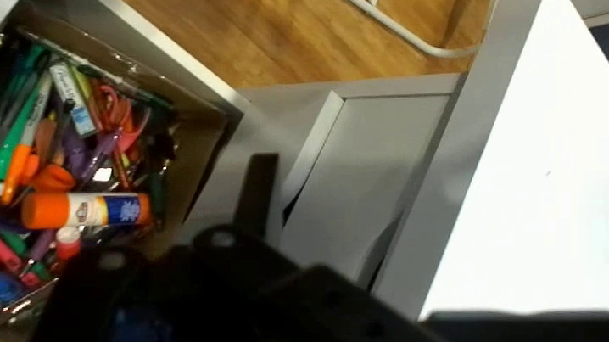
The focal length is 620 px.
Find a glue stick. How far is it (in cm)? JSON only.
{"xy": [52, 210], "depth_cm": 46.9}
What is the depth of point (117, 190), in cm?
54.2
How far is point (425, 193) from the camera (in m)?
0.35
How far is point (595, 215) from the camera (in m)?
0.42
